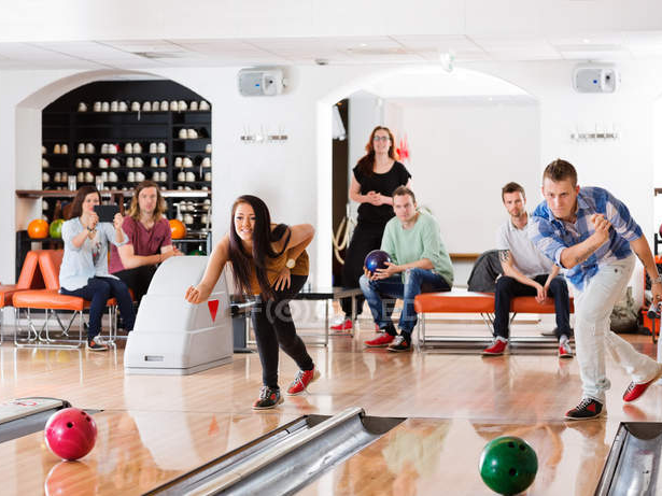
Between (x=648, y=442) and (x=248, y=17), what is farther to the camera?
(x=248, y=17)

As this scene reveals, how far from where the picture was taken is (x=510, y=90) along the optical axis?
13439 mm

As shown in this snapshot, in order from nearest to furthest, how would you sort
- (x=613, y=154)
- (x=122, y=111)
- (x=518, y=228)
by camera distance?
(x=518, y=228) → (x=613, y=154) → (x=122, y=111)

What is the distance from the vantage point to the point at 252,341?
25.7 ft

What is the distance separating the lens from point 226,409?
16.2ft

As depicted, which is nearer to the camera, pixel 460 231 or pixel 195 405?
pixel 195 405

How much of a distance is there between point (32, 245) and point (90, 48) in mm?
2289

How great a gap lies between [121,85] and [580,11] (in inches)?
291

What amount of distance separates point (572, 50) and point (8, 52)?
4487 millimetres

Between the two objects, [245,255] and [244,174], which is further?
[244,174]

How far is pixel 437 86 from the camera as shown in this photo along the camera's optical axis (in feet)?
44.6

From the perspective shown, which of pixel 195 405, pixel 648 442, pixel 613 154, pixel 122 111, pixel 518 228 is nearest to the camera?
pixel 648 442

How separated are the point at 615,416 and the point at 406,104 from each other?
1042 cm

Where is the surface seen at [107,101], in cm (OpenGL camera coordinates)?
(-285, 187, -1302)

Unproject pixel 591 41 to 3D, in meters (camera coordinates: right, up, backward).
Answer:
(1.92, 1.52, -7.51)

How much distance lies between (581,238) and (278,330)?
1515 mm

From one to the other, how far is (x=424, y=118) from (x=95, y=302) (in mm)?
8622

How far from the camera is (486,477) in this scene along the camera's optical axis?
3.24 m

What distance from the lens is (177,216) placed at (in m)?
11.3

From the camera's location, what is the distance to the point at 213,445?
407 centimetres

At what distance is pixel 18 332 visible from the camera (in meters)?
8.68

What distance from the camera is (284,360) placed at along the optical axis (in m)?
6.83

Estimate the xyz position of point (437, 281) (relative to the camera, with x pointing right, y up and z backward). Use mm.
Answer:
(747, -234, -7150)
